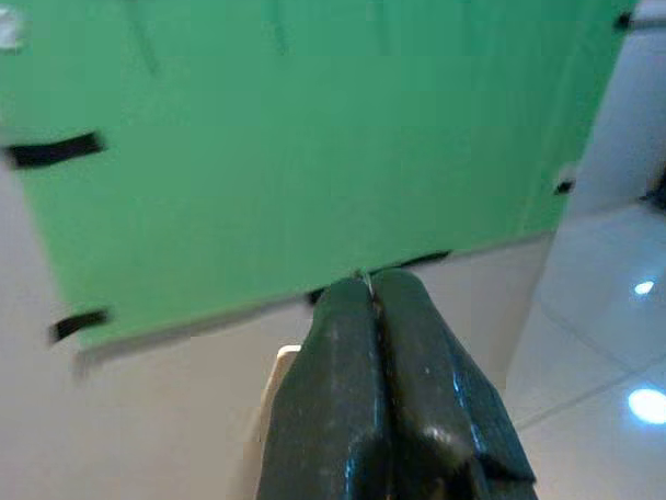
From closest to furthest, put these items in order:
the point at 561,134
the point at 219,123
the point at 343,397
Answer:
1. the point at 343,397
2. the point at 219,123
3. the point at 561,134

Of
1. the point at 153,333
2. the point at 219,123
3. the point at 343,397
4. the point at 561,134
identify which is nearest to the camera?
the point at 343,397

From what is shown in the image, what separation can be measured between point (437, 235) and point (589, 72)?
10.17 inches

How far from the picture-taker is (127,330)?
434 mm

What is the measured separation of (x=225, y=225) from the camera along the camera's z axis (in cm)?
42.2

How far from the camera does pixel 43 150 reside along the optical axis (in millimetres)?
329

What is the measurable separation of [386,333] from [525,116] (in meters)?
0.515

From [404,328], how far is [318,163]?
1.222 feet

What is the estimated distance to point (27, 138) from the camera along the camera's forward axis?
32.1 cm

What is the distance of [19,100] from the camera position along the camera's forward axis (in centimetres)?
30.8

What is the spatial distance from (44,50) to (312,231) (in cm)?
26.9

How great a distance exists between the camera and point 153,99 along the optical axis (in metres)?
0.342

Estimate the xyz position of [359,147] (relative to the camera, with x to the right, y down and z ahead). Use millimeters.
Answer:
(26, -100, 440)

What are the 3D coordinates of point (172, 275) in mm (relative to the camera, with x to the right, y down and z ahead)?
(-153, 25, 424)

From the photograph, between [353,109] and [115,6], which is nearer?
[115,6]

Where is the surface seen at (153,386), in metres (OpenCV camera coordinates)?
(-0.196, 0.150, 0.486)

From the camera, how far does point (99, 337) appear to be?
0.425 metres

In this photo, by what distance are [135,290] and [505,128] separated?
43.1 cm

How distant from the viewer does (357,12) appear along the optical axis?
1.228 feet

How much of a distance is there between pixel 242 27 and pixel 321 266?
0.828ft

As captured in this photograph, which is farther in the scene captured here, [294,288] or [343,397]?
[294,288]

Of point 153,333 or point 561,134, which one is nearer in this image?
point 153,333

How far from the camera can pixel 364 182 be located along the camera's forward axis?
1.520 ft
